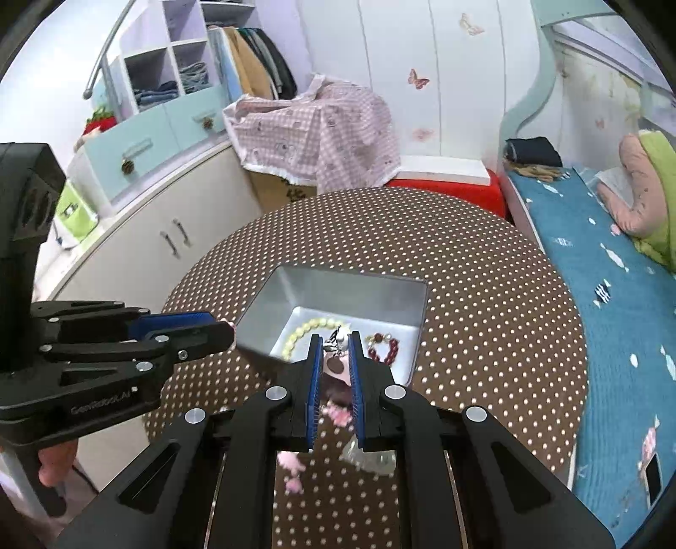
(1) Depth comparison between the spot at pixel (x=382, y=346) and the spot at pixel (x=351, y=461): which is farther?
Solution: The spot at pixel (x=382, y=346).
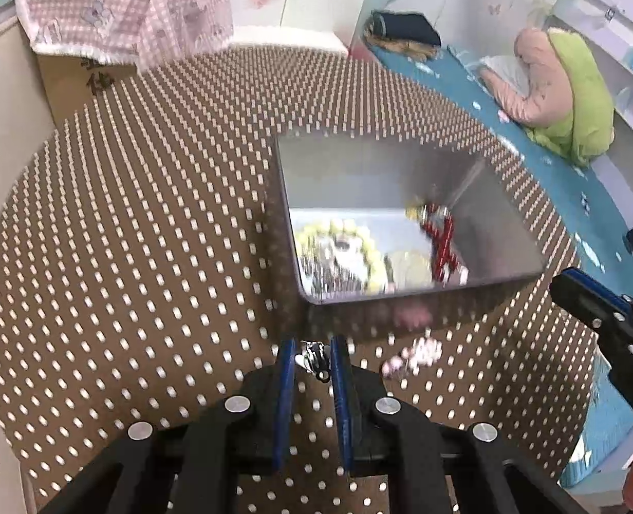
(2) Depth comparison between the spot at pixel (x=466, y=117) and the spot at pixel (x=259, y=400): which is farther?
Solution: The spot at pixel (x=466, y=117).
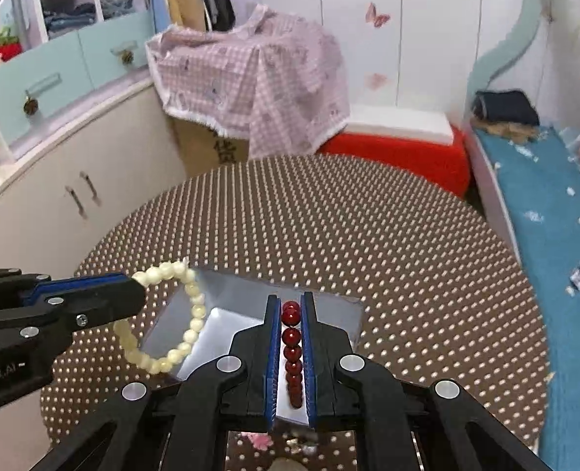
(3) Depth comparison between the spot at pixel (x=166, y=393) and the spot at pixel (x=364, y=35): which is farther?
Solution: The spot at pixel (x=364, y=35).
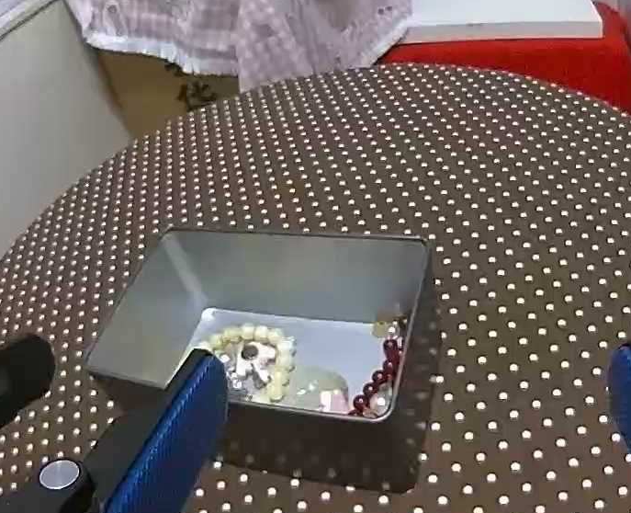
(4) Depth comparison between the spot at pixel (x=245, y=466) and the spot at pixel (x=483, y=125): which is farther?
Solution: The spot at pixel (x=483, y=125).
